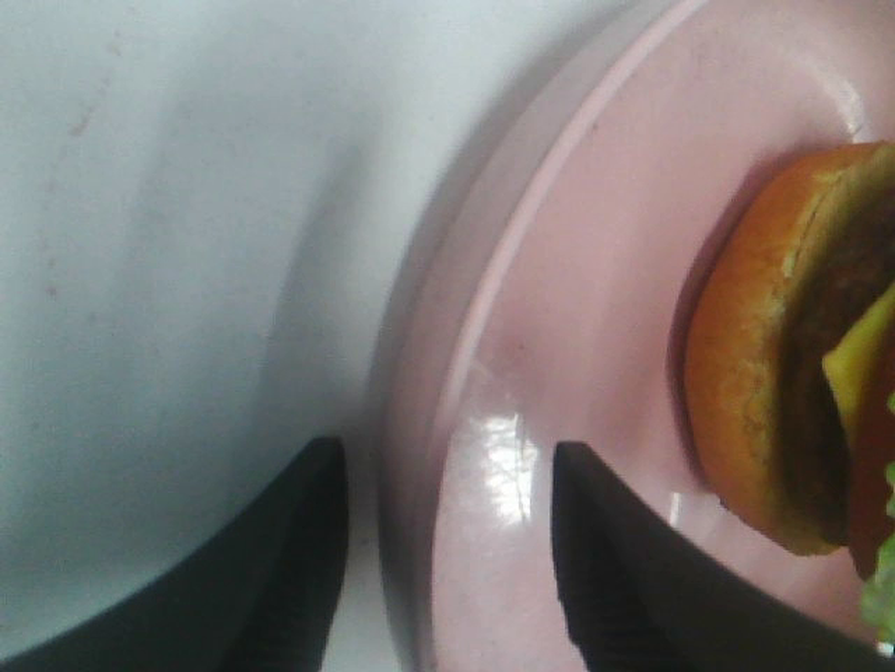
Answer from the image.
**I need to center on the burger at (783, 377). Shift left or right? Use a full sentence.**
With respect to the fingers, the burger at (783, 377) is located on the right.

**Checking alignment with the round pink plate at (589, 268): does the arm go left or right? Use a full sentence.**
Relative to my fingers, the round pink plate at (589, 268) is on my right.

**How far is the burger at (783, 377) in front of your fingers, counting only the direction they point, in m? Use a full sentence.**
The approach-axis offset between the TCP and the burger at (783, 377) is 0.033 m.

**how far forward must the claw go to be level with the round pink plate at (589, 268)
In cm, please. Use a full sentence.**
Along where the gripper points, the separation between its tips and the round pink plate at (589, 268) is 4.2 cm.

